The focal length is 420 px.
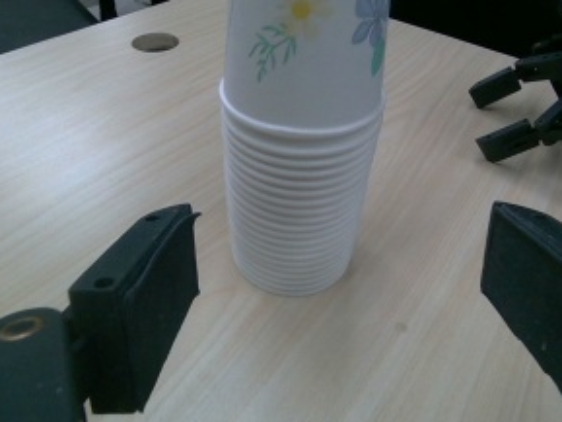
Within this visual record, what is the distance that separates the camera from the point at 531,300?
0.08 metres

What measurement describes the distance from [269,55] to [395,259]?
152 mm

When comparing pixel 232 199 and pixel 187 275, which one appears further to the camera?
pixel 232 199

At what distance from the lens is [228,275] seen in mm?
241

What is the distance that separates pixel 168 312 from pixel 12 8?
127.1 centimetres

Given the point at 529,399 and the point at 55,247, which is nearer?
the point at 529,399

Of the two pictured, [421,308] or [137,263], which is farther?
[421,308]

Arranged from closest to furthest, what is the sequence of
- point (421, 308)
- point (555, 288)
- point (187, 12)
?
point (555, 288), point (421, 308), point (187, 12)

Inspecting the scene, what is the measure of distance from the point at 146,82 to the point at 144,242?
13.56 inches

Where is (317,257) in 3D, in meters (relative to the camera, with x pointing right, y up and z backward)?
(0.019, -0.024, -0.219)

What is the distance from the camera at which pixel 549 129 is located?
28.6 centimetres

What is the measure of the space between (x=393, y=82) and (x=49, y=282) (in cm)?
33.7

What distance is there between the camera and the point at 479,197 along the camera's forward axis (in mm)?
294

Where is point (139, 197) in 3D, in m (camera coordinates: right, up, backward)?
(-0.093, 0.009, -0.283)

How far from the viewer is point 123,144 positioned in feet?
1.06

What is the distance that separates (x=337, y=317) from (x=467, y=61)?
36.2 centimetres

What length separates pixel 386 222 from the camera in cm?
27.4

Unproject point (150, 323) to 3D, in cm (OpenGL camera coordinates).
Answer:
(-2.3, -2.0, -7.6)

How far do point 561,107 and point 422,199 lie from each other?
0.380ft

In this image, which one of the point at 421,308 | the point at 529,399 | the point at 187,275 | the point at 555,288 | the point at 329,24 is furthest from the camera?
the point at 421,308

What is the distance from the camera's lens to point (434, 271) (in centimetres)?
24.7

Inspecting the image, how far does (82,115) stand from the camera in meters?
0.35

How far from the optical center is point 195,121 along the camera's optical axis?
1.137 feet
